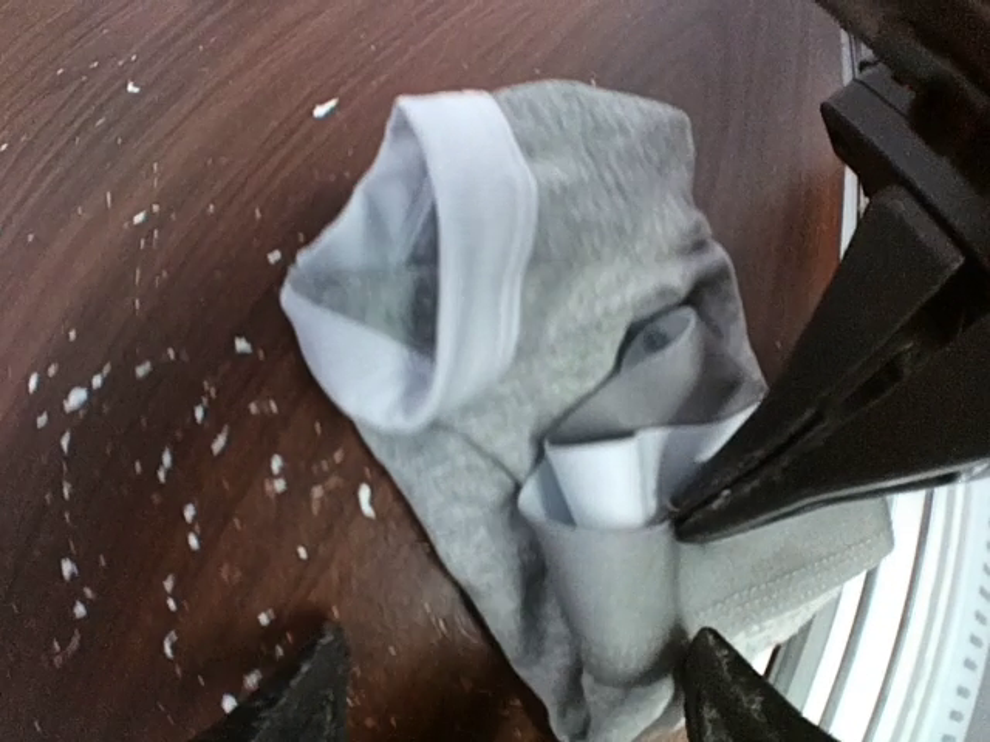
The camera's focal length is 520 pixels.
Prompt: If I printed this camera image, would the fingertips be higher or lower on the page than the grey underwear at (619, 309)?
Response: Lower.

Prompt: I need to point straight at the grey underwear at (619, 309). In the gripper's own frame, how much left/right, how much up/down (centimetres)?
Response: Right: 2.2 centimeters and up: 5.6 centimeters.

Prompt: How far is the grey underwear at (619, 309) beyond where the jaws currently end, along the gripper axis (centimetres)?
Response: 4.1 centimeters.

